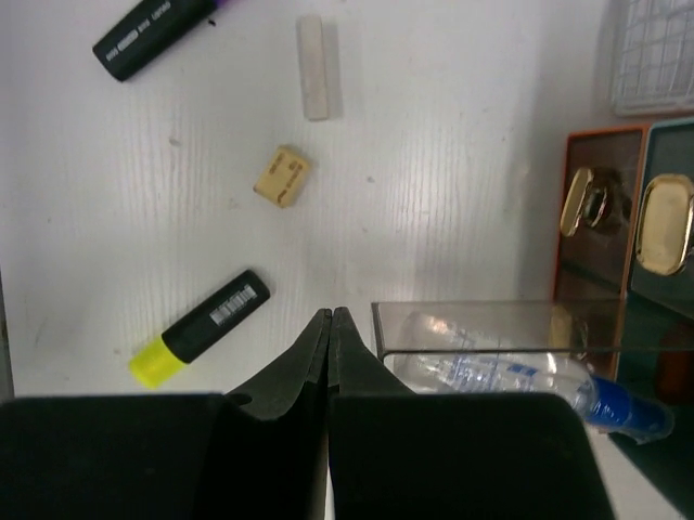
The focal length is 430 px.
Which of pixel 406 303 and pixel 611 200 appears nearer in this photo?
pixel 611 200

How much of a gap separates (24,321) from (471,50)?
1.118 ft

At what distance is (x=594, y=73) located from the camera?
0.26 meters

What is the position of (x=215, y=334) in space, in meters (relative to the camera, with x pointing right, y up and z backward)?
(-0.087, -0.046, -0.279)

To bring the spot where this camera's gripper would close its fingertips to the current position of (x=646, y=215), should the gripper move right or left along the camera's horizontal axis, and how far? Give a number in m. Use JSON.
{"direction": "right", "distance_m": 0.128}

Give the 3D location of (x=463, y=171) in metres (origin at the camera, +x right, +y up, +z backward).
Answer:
(0.073, 0.058, -0.273)

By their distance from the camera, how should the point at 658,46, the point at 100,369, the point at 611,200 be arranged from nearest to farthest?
1. the point at 611,200
2. the point at 658,46
3. the point at 100,369

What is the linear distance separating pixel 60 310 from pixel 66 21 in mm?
181

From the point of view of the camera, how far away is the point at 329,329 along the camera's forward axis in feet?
0.40

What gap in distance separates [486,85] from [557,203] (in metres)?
0.09

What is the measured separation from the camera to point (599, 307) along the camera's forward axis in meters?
0.22

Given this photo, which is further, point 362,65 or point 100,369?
point 100,369

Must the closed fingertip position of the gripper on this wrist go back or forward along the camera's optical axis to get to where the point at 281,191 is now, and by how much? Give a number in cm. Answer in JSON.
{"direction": "forward", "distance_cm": 11.1}

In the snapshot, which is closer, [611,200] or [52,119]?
[611,200]

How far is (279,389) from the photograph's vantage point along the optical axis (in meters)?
0.08

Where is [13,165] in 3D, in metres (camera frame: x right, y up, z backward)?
(-0.210, 0.061, -0.266)

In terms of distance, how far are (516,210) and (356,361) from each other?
8.64 inches

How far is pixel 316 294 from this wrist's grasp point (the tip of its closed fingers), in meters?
0.14

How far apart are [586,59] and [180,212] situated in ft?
0.89

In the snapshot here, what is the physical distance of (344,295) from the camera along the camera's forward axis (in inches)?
11.39

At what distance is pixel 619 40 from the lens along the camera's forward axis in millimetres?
256

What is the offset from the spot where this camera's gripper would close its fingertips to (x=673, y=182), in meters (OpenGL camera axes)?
(0.130, 0.050, -0.014)

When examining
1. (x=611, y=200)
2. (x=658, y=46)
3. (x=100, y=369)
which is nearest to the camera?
(x=611, y=200)

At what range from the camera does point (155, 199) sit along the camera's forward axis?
0.893 ft

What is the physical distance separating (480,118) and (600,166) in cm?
7.4

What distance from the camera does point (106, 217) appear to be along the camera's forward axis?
0.899ft

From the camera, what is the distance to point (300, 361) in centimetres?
9.7
